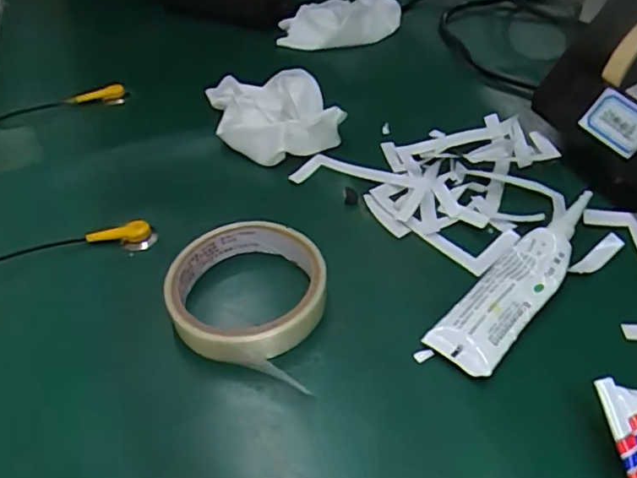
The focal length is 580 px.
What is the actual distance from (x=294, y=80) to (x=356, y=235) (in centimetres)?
17.2

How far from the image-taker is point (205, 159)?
45.6 centimetres

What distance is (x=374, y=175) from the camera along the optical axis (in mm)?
427

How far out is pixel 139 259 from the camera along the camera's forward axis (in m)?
0.391

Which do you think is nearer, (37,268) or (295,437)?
(295,437)

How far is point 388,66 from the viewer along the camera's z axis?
595 millimetres

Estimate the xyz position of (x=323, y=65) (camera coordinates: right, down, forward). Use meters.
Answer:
(0.005, -0.171, 0.571)

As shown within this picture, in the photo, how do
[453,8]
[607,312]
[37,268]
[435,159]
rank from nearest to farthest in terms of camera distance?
[607,312]
[37,268]
[435,159]
[453,8]

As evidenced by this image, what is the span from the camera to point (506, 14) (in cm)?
62.7

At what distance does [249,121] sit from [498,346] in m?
0.250

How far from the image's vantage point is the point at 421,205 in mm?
399

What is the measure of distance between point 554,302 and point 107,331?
286 millimetres

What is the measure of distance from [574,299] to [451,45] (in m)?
0.358

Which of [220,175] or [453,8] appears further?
[453,8]

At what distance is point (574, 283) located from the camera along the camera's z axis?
0.343 meters

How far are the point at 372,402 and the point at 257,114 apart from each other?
0.798 ft

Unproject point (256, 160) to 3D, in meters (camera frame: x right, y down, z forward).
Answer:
(-0.047, -0.060, 0.445)

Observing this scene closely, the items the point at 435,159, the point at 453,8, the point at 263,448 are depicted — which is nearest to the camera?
the point at 263,448

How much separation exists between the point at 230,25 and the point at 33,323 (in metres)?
0.424

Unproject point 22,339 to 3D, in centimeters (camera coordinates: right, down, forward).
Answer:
(-19.3, 6.6, 38.4)

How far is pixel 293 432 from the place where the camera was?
0.289 m

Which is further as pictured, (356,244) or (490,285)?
(356,244)

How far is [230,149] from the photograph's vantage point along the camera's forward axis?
1.492 feet
